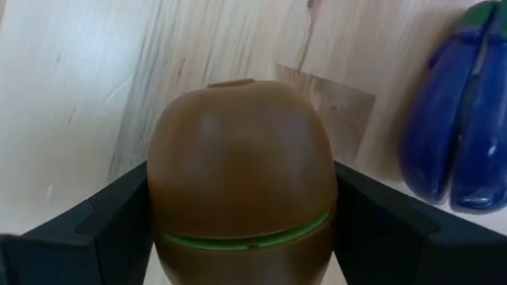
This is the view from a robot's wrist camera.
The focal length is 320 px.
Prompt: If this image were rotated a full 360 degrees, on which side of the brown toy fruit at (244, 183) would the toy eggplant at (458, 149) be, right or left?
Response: right

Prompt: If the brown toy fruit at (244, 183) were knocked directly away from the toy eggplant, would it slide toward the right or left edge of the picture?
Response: left

